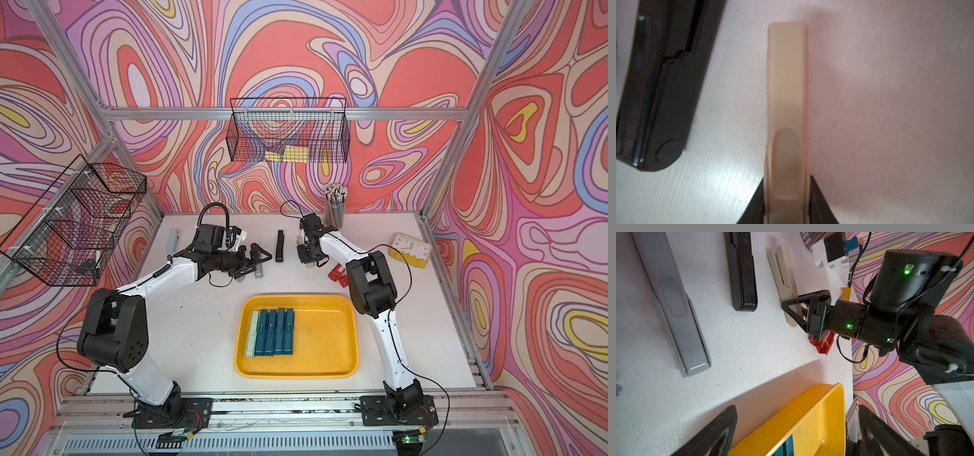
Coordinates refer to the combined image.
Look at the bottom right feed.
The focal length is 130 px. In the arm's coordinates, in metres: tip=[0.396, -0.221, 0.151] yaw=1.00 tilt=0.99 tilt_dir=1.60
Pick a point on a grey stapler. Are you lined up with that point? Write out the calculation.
Grey stapler: pixel (678, 309)
Spot straight below the gripper: (722, 381)
Gap right in the image ≈ -0.052 m
Gap up in the image ≈ 0.079 m
Image right, in the arm's axes = (cos(yaw), sin(yaw)) = (cos(1.00), sin(1.00)) = (0.540, 0.841)
Image up, in the arm's axes = (-sin(yaw), cos(yaw)) = (-0.841, 0.540)
Move = gap right · image right + gap up · image up = -0.052 · (0.540, 0.841) + 0.079 · (-0.841, 0.540) = (-0.095, -0.001) m
Target = tip + move = (0.396, -0.221) + (-0.095, -0.001) = (0.301, -0.222) m
Length of the move = √((-0.095)² + (-0.001)²) = 0.095 m
Lined up (within 0.02 m)? 0.095 ≥ 0.02, so no
